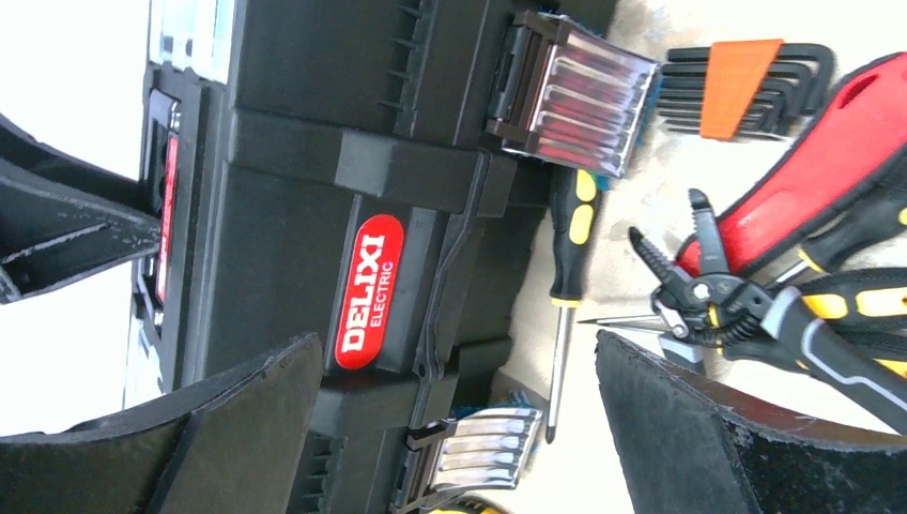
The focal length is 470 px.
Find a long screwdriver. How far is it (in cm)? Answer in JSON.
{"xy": [574, 187], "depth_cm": 26.8}
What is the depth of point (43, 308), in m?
0.60
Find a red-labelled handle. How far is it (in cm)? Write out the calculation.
Location: (848, 149)
Endpoints: (795, 142), (857, 197)
Span in the image = sqrt((857 - 795)^2 + (197 - 142)^2) = 83 px
True span: about 3.3 cm
Depth = focal length * true span / span in the image = 470 * 3.3 / 83 = 18.7 cm
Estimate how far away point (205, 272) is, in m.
0.18
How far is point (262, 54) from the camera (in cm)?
16.0
